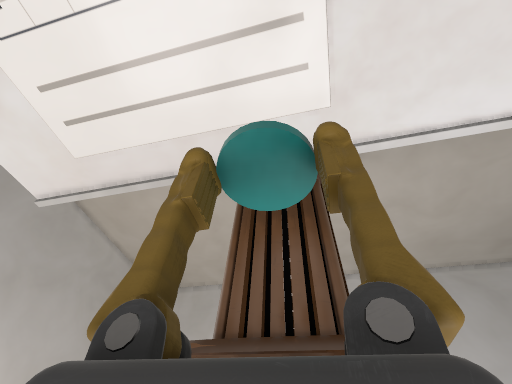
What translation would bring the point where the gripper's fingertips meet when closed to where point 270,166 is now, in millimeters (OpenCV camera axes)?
(3, 4, -3)

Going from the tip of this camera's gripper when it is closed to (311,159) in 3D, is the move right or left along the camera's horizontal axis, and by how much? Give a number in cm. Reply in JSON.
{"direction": "right", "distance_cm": 2.5}

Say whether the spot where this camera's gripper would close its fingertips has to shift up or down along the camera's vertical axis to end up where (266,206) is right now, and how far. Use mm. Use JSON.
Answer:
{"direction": "down", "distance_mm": 26}

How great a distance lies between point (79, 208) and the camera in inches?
69.43

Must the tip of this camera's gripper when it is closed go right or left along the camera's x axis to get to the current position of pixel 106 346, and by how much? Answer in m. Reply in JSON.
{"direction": "left", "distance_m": 0.041}

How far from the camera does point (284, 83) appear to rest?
40.7cm

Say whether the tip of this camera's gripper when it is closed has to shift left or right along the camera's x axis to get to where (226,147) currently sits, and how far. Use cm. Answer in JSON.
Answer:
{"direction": "left", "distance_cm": 2.0}

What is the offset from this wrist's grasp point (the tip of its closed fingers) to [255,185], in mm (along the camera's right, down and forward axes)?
(-5, 14, 6)

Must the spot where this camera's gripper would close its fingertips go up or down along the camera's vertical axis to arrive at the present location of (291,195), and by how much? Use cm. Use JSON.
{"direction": "down", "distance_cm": 1.9}

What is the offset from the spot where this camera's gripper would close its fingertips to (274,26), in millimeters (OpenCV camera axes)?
(23, -225, 223)

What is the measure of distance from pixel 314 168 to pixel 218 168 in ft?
0.171

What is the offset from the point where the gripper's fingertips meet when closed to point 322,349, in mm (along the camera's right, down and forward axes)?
(85, 228, 193)

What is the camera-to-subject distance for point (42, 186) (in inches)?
23.25

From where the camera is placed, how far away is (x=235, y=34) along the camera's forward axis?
36.6 cm

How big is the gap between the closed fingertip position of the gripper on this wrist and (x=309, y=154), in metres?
0.025

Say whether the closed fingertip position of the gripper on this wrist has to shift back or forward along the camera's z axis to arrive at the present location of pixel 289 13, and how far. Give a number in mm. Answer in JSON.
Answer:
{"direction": "forward", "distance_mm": 212}

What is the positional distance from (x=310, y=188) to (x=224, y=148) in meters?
0.054

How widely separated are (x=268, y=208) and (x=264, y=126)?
0.054 meters

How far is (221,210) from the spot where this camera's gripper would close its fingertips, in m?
1.597

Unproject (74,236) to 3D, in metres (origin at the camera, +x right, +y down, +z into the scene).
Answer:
(-1.258, 0.309, 1.695)
